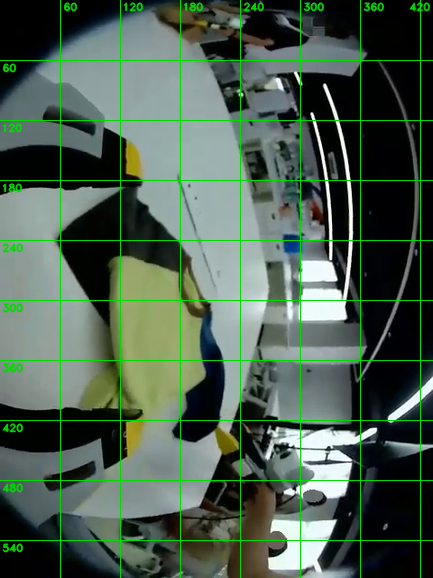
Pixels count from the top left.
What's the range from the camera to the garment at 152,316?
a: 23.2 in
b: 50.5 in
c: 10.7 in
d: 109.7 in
c: 10.7 in
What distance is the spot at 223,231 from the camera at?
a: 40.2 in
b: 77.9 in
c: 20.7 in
c: 20.7 in
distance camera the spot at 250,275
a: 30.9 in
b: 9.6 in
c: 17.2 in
a: 30.9 in
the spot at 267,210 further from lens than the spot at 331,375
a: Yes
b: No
b: No
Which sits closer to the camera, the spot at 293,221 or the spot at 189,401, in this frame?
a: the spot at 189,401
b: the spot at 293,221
a: the spot at 189,401
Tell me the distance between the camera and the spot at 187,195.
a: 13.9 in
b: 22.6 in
a: 13.9 in
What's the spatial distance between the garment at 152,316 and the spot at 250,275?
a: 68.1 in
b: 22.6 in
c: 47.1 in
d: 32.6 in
b: 22.6 in
